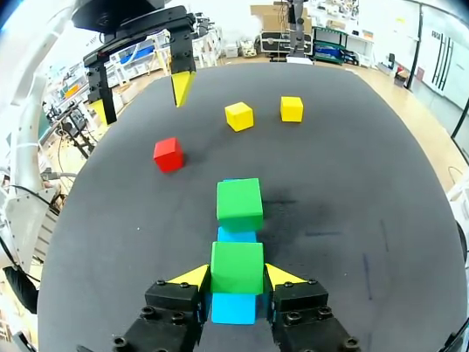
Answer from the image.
What's the actual width across the green cube near <236, 265>? Round it. around 3 cm
Tell me which of the green cube near <236, 265> and the red cube near <168, 154> is more distant from the lens. the red cube
